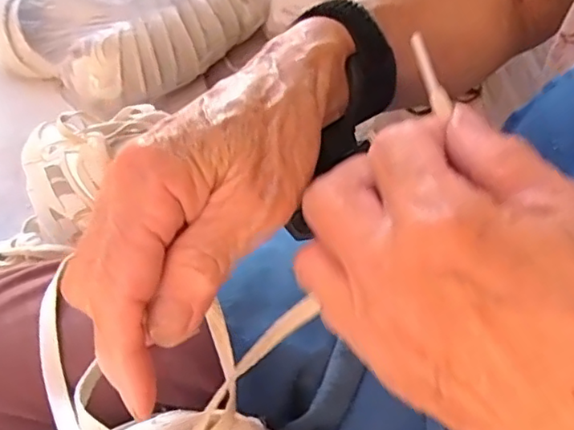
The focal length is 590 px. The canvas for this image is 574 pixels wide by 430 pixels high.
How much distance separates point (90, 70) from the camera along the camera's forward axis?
3.155ft

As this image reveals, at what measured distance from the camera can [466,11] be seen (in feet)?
1.04

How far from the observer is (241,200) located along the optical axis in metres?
0.19

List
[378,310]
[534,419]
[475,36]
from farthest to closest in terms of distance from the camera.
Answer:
1. [475,36]
2. [378,310]
3. [534,419]

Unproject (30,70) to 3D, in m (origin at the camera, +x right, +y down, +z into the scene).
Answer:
(-0.467, -0.261, 1.037)

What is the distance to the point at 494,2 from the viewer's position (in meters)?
0.33

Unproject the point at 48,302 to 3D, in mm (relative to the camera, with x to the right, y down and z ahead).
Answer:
(-110, 41, 260)

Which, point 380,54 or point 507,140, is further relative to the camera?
point 380,54

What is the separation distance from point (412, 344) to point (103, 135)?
450 mm

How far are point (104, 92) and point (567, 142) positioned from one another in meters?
0.87

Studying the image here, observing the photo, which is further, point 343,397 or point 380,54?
point 343,397

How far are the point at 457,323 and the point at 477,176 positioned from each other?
52 mm

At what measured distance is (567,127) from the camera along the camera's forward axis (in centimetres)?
24.1

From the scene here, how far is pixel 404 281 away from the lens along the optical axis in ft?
0.54

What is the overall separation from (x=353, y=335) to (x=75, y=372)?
0.13 m

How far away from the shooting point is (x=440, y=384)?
0.17 meters

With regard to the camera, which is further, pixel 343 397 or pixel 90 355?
pixel 343 397

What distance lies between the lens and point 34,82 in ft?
3.43

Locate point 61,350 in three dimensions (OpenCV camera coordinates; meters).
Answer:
(-0.101, 0.060, 0.252)

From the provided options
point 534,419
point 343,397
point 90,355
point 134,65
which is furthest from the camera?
point 134,65

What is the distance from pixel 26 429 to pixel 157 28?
0.86 meters

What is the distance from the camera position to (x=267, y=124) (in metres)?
0.20

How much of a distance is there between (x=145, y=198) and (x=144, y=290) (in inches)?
1.14
